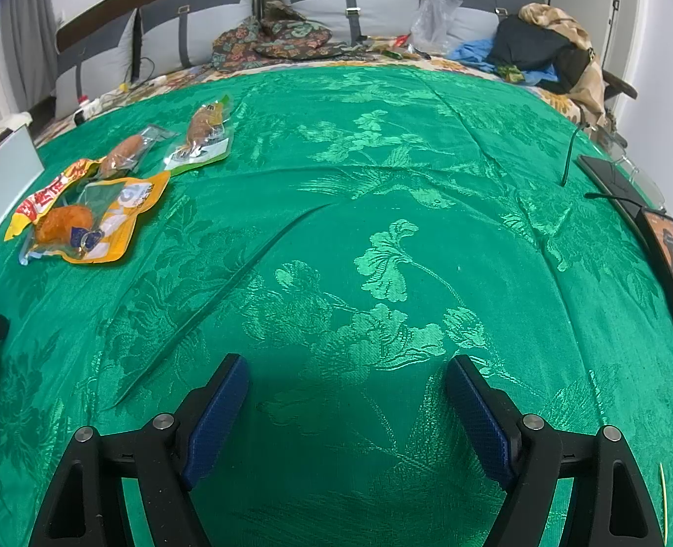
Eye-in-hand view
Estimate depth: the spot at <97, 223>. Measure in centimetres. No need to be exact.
17
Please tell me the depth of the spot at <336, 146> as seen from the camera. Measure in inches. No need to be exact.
9
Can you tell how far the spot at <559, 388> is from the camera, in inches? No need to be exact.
4
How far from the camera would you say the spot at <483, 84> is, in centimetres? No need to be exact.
40
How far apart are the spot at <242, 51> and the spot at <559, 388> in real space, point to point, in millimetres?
1136
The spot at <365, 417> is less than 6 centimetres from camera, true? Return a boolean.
False
